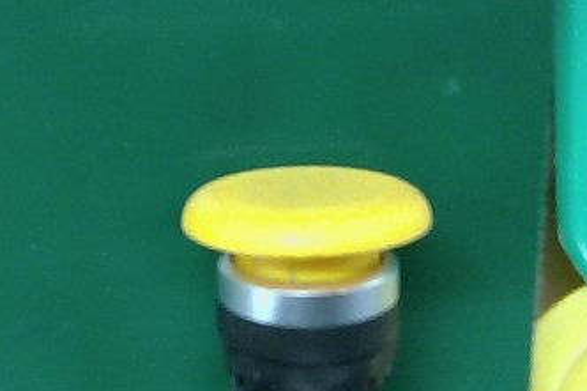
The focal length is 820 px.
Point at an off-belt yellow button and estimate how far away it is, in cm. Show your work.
Pixel: (301, 225)
Endpoints: (182, 227), (428, 227)
Size in the image = 428 − 182 = 246 px
Actual size ≈ 4.0 cm
Depth = focal length × actual size / size in the image = 820 × 4.0 / 246 = 13.3 cm
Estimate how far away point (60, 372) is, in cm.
16.0
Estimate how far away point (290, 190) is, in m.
0.139
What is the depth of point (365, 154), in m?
0.156
